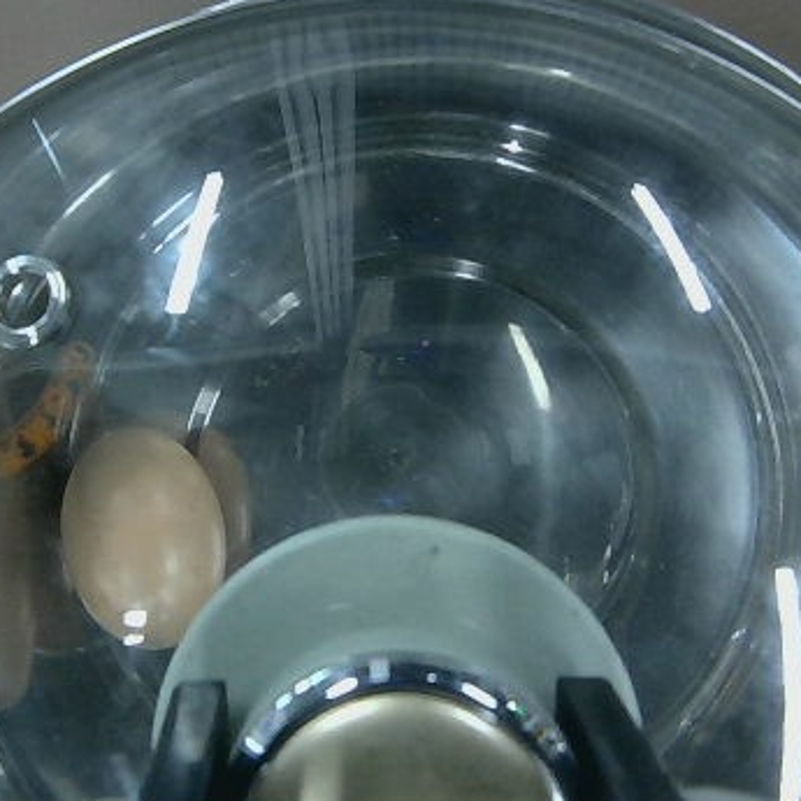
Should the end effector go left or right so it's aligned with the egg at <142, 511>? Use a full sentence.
The side of the gripper that the egg at <142, 511> is on is the left.
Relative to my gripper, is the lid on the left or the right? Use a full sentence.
The lid is positioned to the gripper's right.
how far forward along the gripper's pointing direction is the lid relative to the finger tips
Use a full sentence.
The forward offset of the lid from the gripper's fingertips along the approach axis is 13.4 cm.
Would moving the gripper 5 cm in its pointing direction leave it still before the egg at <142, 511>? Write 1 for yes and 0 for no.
1
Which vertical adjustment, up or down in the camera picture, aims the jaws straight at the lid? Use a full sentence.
To line up on the lid, the camera view shows the gripper should go up.
